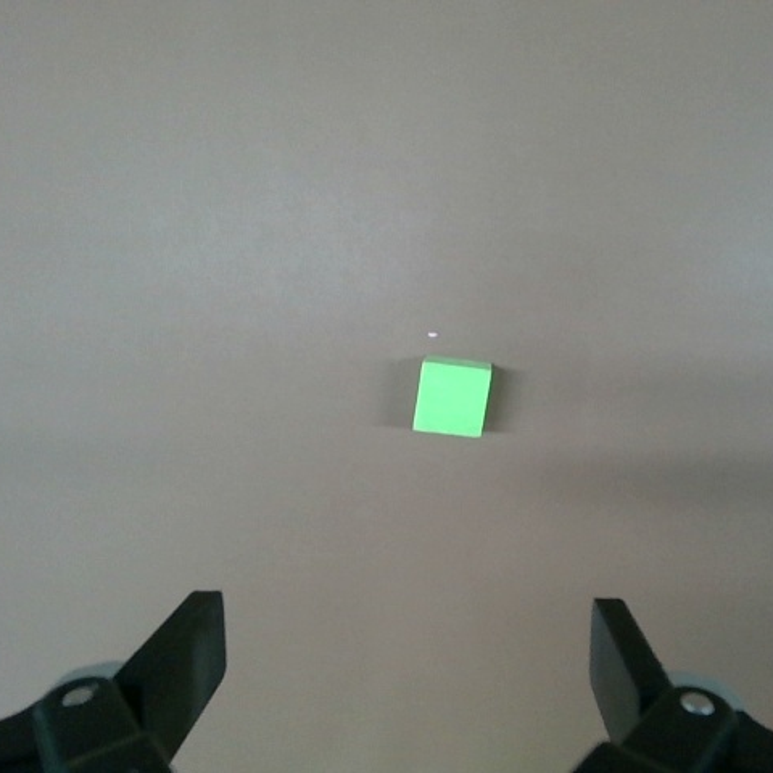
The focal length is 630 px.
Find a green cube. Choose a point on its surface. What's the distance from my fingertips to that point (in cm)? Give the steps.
Where the fingertips would meet: pixel (408, 629), depth ≈ 16.4 cm
Green cube: pixel (454, 385), depth ≈ 53.2 cm
Forward = object depth - fingertip depth = 53.2 - 16.4 = 36.8 cm
Right of the fingertips ≈ 1.6 cm
Down from the fingertips ≈ -6.9 cm
Total distance = √(forward² + right² + down²) = √(36.8² + 1.6² + (-6.9)²) = 37.5 cm
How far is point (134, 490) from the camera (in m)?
0.622
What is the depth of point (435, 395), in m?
0.534
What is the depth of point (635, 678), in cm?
11.6
